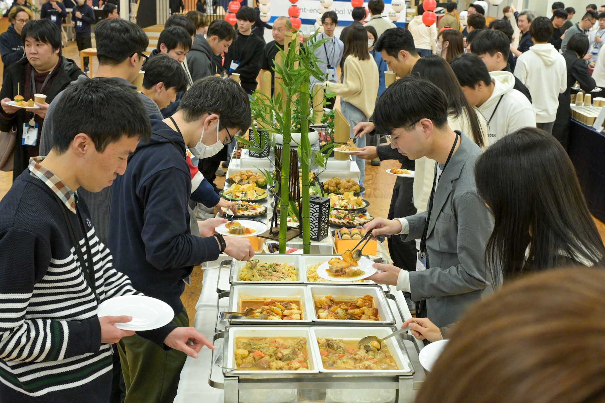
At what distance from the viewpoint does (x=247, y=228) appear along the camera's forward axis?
102 inches

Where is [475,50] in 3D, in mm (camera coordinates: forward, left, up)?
(4023, -1271, 1111)

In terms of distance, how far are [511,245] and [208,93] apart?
117cm

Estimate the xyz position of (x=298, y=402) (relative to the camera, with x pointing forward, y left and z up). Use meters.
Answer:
(1.59, 0.01, -0.58)

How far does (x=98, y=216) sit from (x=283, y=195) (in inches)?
35.8

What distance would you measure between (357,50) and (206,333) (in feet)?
13.8

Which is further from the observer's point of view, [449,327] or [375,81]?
[375,81]

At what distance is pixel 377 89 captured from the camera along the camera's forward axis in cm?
577

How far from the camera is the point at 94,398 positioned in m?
1.46

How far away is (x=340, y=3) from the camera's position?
1175 cm

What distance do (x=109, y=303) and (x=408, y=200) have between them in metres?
2.38

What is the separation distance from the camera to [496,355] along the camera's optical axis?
0.35 metres

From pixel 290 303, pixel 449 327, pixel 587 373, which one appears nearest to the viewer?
pixel 587 373

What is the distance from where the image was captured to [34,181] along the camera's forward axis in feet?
4.30

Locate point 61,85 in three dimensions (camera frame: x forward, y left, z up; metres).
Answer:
(3.30, 1.45, 0.70)

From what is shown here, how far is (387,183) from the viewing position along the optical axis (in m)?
6.27

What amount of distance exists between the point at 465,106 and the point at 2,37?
5421 millimetres

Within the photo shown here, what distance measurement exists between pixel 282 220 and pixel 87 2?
14364mm

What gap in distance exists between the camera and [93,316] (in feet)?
4.65

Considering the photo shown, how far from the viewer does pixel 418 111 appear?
1842 mm

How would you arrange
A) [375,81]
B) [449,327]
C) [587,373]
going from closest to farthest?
1. [587,373]
2. [449,327]
3. [375,81]

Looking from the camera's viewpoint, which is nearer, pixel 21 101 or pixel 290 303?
pixel 290 303

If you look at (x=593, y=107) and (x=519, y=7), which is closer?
(x=593, y=107)
